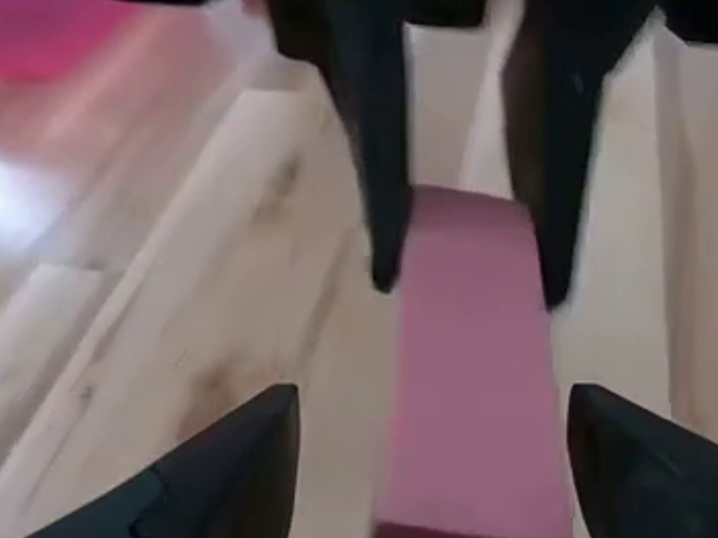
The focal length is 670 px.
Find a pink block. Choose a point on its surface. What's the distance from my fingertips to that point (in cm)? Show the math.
Where the fingertips would meet: pixel (442, 419), depth ≈ 11.0 cm
Pink block: pixel (473, 498), depth ≈ 8.6 cm
Ahead = object depth - fingertip depth = 8.6 - 11.0 = -2.4 cm
Right of the fingertips ≈ 0.2 cm
Down from the fingertips ≈ 0.6 cm
Total distance = √(ahead² + right² + down²) = √((-2.4)² + 0.2² + 0.6²) = 2.5 cm
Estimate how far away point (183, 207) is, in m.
0.313
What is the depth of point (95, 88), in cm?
39.1
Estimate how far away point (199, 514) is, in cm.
6.4
